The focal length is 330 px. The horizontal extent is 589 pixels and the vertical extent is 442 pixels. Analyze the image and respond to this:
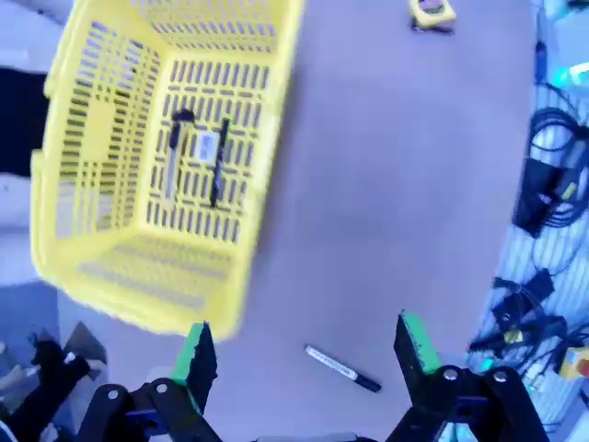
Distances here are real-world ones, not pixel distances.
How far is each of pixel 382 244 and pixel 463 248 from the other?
0.118m

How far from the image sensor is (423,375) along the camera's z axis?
3.85 inches

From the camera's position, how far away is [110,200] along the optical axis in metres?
0.401

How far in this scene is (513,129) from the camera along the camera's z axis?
38.9cm

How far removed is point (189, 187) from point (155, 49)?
0.679 feet

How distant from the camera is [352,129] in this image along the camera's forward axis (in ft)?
1.379

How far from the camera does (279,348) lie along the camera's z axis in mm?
475

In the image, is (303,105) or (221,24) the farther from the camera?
(303,105)

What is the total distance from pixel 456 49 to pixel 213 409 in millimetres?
688

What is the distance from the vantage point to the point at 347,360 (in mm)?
464

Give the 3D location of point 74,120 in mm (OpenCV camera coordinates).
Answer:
(-246, -117, 305)

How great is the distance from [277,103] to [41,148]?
360 millimetres

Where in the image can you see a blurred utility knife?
[173, 158]

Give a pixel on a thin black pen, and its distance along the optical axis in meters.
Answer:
[218, 164], 0.436 meters

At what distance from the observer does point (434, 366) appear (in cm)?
9.9

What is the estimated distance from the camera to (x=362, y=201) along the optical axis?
0.432 meters

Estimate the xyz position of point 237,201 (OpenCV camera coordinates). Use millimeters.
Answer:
(-74, -31, 445)

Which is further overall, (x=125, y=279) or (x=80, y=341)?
(x=80, y=341)

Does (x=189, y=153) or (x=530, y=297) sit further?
(x=530, y=297)
